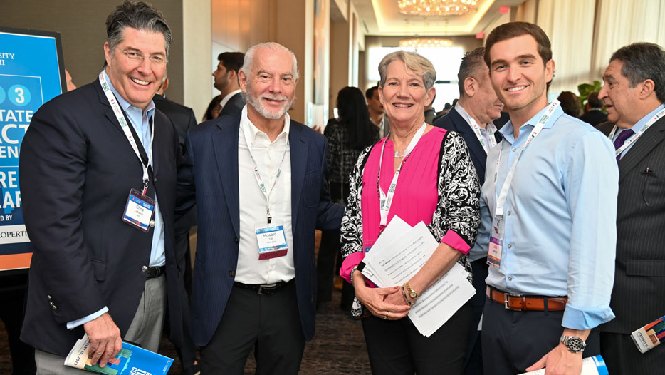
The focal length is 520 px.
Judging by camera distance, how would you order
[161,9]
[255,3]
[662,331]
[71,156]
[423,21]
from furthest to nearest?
[423,21], [255,3], [161,9], [662,331], [71,156]

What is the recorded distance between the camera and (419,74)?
6.46 feet

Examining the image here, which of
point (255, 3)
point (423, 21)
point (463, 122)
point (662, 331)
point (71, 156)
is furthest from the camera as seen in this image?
point (423, 21)

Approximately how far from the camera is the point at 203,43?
4884 millimetres

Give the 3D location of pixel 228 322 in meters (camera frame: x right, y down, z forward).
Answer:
(-0.41, 0.53, 2.04)

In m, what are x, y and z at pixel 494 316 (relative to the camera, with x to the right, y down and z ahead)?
(0.54, 0.43, 1.72)

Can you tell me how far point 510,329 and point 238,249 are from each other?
104 centimetres

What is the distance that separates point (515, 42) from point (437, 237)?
0.71 m

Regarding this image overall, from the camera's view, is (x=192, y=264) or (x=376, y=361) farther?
(x=192, y=264)

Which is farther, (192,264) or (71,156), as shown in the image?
(192,264)

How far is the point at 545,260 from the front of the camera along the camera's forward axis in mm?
1571

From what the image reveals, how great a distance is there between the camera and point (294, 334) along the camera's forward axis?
214 centimetres

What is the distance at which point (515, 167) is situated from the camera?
1.66 meters

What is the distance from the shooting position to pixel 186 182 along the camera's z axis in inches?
85.4

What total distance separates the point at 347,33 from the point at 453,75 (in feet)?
32.7

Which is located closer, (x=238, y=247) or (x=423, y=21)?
(x=238, y=247)

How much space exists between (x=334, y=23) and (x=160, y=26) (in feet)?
46.9

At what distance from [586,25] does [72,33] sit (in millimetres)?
10068

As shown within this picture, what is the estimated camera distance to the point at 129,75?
174 centimetres

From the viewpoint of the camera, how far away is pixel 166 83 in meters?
3.60

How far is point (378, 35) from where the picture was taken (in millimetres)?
23092

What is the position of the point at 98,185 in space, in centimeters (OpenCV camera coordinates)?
(-75, -1, 166)

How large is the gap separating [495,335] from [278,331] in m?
0.86
